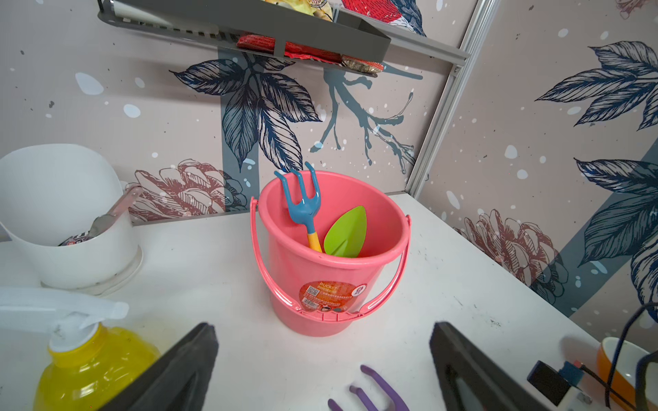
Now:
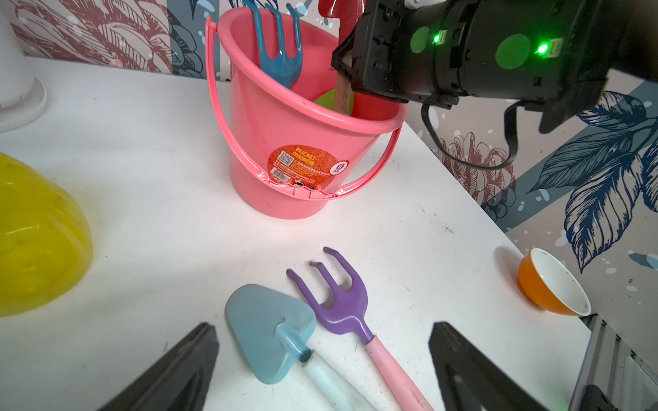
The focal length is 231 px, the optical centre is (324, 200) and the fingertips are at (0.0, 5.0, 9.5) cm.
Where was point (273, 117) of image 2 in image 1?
[300, 264]
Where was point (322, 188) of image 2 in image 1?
[347, 308]
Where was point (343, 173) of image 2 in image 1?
[363, 293]
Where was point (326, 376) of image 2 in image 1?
out of view
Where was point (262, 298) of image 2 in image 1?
out of view
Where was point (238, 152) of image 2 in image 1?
[275, 290]
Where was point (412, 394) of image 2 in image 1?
out of view
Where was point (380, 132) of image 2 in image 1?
[386, 263]
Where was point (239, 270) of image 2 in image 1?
[281, 400]
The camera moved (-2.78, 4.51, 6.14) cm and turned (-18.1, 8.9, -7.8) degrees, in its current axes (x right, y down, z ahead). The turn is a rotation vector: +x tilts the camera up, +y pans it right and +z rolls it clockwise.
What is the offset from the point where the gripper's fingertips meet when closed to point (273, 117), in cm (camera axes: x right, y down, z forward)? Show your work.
Match in image 1: (300, 264)
Lens distortion: small, but non-square pixels can throw off triangulation
Depth ~ 19.8 cm
Right of the camera ~ -4.3 cm
Down from the camera ~ -6.7 cm
From the fingertips = (right, down, depth) - fingertips = (-4.3, -6.7, 19.8) - (0.0, 5.0, 9.5) = (-4.3, -11.7, 10.3) cm
Between the fingers? no
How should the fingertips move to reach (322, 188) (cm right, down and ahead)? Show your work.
Match in image 1: (347, 308)
Lens distortion: small, but non-square pixels can throw off triangulation
Depth ~ 26.2 cm
Right of the camera = (x - centre x) * depth / focal length = (322 - 324) * 26.2 / 231 = -0.2 cm
Down from the camera = (y - centre y) * depth / focal length = (188 - 200) * 26.2 / 231 = -1.4 cm
From the fingertips = (right, down, depth) - fingertips = (-0.2, -1.4, 26.2) - (0.0, 5.0, 9.5) = (-0.2, -6.4, 16.7) cm
Between the fingers? no
